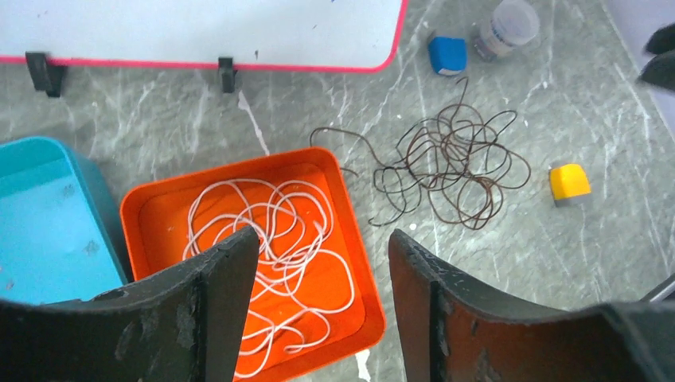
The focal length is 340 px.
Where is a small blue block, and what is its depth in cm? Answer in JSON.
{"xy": [446, 54], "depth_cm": 41.9}
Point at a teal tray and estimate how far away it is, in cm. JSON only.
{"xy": [40, 224], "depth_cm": 29.2}
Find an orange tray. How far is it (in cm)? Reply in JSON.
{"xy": [367, 295], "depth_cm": 32.9}
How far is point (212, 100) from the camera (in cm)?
35.3
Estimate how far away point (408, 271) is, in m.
0.106
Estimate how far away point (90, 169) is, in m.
0.289
